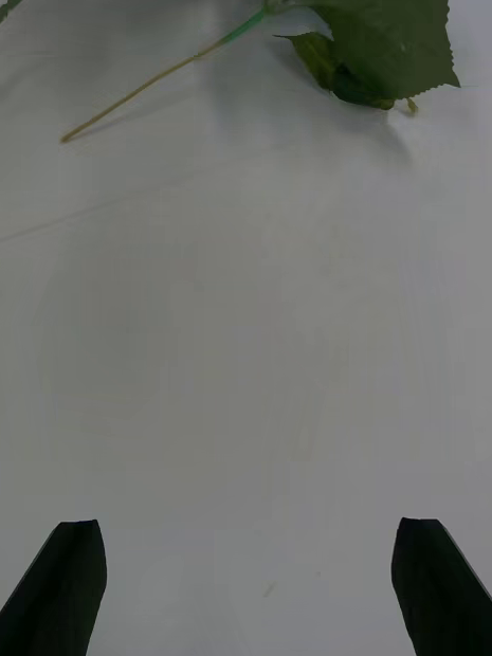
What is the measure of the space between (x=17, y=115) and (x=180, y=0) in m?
0.158

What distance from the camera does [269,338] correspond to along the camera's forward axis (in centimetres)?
28.5

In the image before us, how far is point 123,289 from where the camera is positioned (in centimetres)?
29.3

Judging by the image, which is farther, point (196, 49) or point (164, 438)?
point (196, 49)

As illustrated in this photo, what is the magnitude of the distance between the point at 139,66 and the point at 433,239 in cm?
25.8

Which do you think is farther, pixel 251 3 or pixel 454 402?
pixel 251 3

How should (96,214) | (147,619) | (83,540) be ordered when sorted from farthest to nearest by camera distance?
(96,214), (147,619), (83,540)

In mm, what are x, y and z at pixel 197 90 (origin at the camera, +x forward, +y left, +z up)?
(314, 37, 181)

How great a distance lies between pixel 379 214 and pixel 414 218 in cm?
2.4

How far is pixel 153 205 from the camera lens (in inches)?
11.87

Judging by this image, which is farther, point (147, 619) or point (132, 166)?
point (132, 166)

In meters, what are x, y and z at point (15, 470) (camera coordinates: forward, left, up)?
(0.278, 0.157, -0.097)

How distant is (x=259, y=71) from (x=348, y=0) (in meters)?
0.076

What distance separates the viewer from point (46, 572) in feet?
0.278

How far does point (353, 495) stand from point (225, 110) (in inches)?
11.33

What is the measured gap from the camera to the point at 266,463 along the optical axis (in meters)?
0.273

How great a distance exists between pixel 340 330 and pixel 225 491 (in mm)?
131

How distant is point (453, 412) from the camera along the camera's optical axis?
0.898 ft

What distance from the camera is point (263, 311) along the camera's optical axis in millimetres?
288

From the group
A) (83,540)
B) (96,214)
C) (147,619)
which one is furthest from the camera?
(96,214)

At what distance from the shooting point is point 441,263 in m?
0.288

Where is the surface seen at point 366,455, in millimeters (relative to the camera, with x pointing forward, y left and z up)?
(272, -79, -83)

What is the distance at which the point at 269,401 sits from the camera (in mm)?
279
